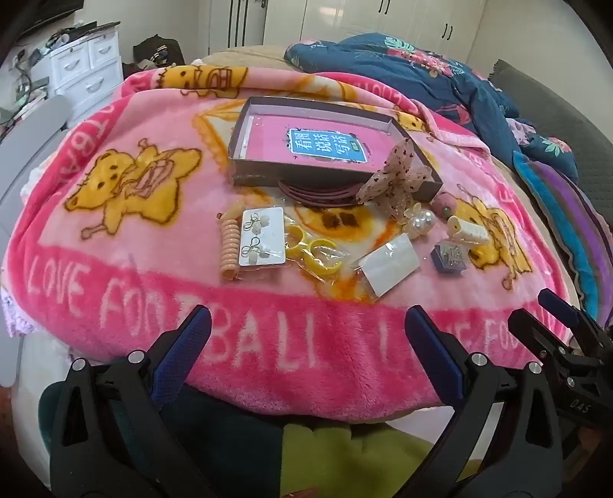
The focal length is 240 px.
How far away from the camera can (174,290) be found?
18.0 cm

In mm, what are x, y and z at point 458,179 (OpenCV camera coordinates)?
(306, -131, 391)

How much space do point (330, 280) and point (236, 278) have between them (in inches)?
3.39

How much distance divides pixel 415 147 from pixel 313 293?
13.16 inches

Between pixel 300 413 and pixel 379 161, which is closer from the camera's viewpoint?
pixel 300 413

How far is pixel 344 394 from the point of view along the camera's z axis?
0.168 meters

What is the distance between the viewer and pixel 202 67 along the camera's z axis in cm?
38.2

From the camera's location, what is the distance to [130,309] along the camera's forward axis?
0.541ft

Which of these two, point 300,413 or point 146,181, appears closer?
point 300,413

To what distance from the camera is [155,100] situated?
33.3cm

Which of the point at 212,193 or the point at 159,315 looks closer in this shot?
the point at 159,315

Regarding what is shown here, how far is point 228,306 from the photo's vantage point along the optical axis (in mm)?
186

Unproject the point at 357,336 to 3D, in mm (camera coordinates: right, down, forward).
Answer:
(44, 80, 192)

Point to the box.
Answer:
[245,130]

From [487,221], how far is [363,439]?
1.273 ft

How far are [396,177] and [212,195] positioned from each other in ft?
0.725

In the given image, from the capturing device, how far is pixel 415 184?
26.6 centimetres

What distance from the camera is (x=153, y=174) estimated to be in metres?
0.260
